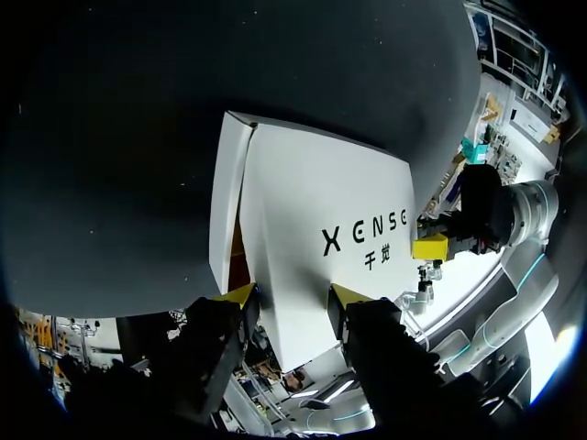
The distance from the camera to the surface at (231,304) is 8.4 cm.
The estimated depth of the surface at (283,126) from the camera is 9.7 cm.
A straight line from the surface at (331,290) to the surface at (310,64) would be 15.2 cm long.
Between the surface at (230,250) and the surface at (257,61), the greater distance from the camera belongs to the surface at (230,250).
The scene depth at the surface at (310,64) is 10.5 cm.
The scene depth at the surface at (310,263) is 11.3 cm.
The real-world distance between the surface at (257,61) and the surface at (231,304) is approximately 13.7 cm.
